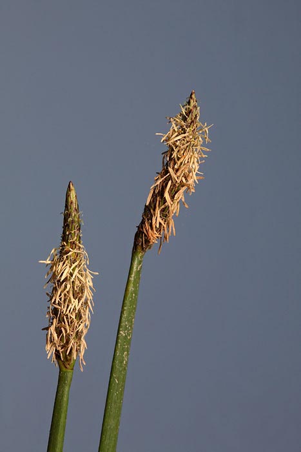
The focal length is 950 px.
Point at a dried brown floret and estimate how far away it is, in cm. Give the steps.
Position in the image: (68, 290)
Edges: (67, 367), (71, 182)
Size in pixels = sqrt((71 - 67)^2 + (367 - 182)^2) = 185 px
Real size: about 2.8 cm
Depth = focal length * real size / size in pixels = 950 * 2.8 / 185 = 14.4 cm
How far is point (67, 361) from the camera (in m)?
0.146
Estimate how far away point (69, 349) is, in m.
0.145
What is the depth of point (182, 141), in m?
0.145
